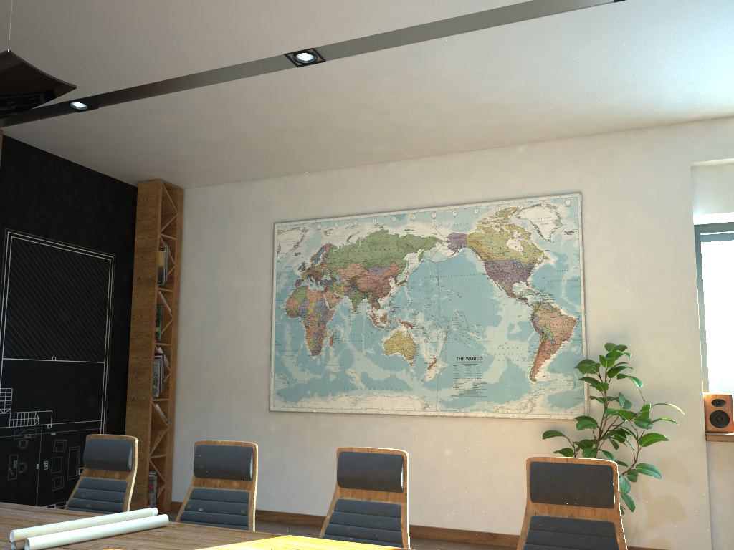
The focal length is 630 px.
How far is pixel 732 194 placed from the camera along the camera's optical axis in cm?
545

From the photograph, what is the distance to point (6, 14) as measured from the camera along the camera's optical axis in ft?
13.0

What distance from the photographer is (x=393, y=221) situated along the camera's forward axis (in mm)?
6471

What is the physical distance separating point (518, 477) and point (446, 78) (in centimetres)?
349

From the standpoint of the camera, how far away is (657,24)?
4.02 metres

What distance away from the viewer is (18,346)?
235 inches

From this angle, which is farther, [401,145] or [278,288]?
[278,288]

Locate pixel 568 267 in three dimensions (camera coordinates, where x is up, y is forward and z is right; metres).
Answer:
(0.33, 5.76, 1.82)

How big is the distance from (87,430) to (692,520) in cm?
581

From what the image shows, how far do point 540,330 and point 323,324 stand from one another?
2203mm

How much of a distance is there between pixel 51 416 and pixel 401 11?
502 cm

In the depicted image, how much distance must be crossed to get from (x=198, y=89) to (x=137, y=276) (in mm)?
2845

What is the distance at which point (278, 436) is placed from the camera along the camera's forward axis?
6.72 metres

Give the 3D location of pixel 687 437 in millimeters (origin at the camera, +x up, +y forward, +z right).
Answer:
(-1100, 5254, 2654)

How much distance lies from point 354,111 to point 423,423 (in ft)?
9.71

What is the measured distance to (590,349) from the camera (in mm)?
5622

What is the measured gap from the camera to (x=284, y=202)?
23.0 ft

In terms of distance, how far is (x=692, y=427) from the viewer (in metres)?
5.25

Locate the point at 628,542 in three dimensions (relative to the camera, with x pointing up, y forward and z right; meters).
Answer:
(-2.00, 5.33, 2.19)

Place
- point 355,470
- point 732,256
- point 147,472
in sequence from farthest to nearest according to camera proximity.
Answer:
point 147,472 > point 732,256 > point 355,470

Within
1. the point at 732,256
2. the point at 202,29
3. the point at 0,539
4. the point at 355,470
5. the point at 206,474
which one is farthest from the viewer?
the point at 732,256

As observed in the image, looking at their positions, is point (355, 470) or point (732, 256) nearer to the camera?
point (355, 470)

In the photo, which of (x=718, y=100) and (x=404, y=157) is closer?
(x=718, y=100)
